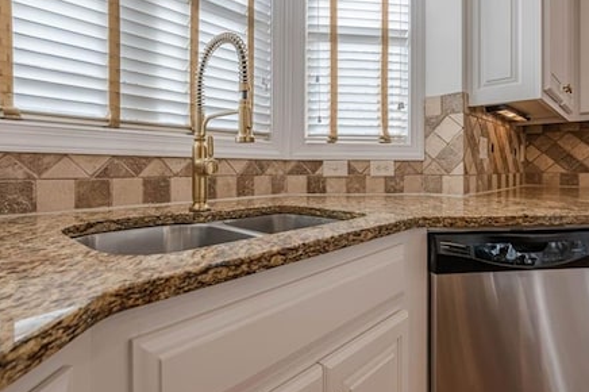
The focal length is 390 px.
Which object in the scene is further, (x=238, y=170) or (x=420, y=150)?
(x=420, y=150)

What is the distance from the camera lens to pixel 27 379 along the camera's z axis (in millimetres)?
390

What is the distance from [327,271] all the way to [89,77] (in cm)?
95

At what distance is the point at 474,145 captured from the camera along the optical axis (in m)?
1.93

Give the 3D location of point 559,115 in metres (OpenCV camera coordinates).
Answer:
(1.46, -0.45, 2.16)

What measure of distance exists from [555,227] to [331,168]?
0.91 m

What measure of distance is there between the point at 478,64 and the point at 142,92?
149cm

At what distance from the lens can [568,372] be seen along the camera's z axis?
1.27 meters

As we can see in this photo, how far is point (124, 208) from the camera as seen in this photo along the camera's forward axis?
4.13ft

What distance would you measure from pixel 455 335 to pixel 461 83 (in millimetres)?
1126

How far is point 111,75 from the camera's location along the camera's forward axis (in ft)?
4.01

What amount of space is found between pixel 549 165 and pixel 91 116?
298cm

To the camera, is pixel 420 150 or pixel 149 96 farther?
pixel 420 150

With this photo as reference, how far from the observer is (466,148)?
6.00 ft

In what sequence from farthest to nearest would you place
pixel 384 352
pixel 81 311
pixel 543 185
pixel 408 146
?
pixel 543 185 → pixel 408 146 → pixel 384 352 → pixel 81 311

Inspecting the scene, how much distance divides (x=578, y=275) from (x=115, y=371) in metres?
1.34

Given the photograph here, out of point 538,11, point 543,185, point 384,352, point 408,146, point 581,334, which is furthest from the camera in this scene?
point 543,185

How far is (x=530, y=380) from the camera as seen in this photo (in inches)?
49.7

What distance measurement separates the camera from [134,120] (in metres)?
1.30

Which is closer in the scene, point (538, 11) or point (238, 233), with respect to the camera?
point (238, 233)

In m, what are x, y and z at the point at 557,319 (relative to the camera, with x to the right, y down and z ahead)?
(0.80, 0.37, 1.26)

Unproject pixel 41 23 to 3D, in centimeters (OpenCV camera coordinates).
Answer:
(-74, -50, 106)

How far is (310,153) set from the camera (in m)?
1.83
